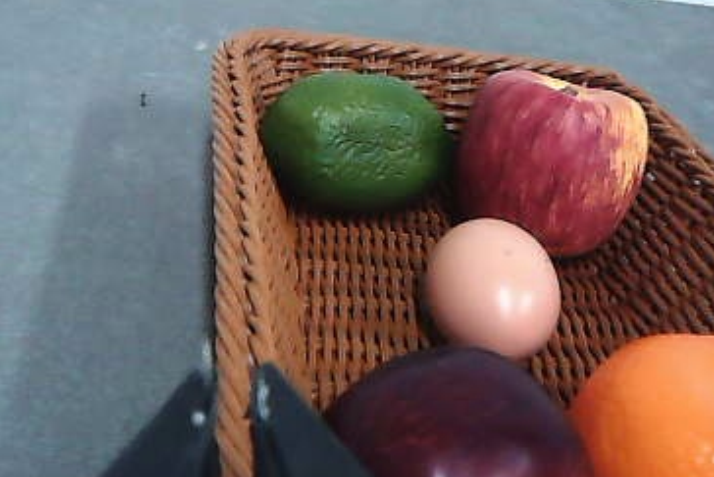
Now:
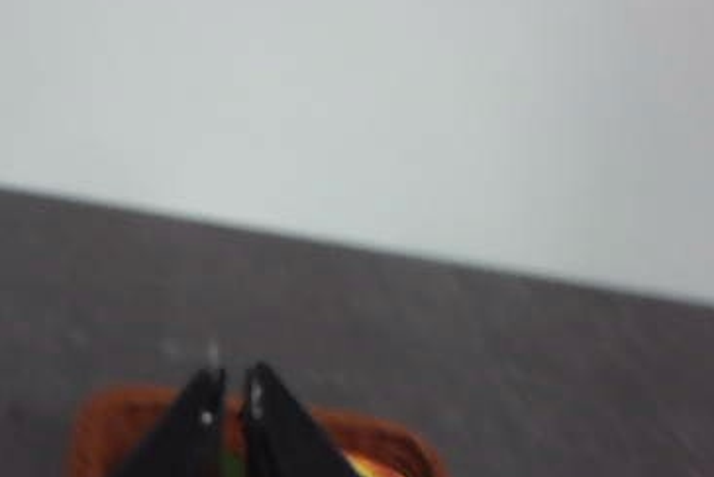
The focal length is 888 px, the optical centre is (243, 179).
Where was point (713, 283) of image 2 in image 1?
out of view
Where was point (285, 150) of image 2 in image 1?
out of view
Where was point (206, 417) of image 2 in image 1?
on the gripper
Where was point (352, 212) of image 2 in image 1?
out of view
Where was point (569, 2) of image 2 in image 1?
out of view
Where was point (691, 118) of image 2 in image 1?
out of view
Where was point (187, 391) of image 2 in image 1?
on the gripper
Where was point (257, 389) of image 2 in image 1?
on the gripper
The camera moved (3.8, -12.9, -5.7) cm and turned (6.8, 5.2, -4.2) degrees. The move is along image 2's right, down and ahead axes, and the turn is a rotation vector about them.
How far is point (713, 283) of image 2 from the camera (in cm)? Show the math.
Match in image 1: out of view, so can't triangulate
Estimated depth ≈ 88.2 cm
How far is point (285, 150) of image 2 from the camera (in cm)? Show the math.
Match in image 1: out of view, so can't triangulate
Estimated depth ≈ 76.4 cm
